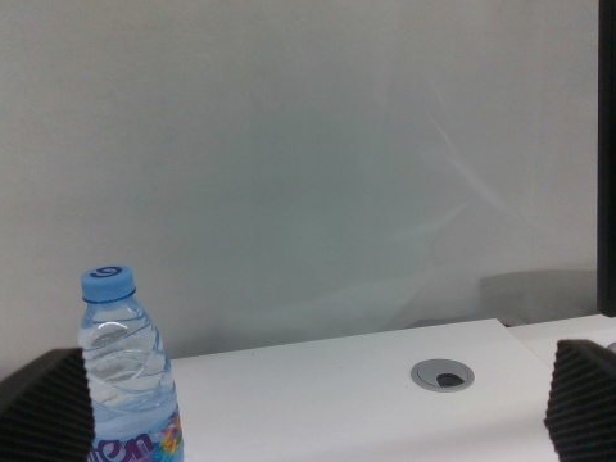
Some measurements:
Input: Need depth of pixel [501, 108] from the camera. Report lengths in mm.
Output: Around 629 millimetres
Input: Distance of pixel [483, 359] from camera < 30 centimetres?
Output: Nope
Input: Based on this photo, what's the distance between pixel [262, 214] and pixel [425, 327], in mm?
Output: Around 217 millimetres
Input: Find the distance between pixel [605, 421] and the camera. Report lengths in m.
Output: Around 0.100 metres
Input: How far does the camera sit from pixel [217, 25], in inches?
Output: Around 21.3 inches
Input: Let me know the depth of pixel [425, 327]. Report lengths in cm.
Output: Around 63.7 centimetres
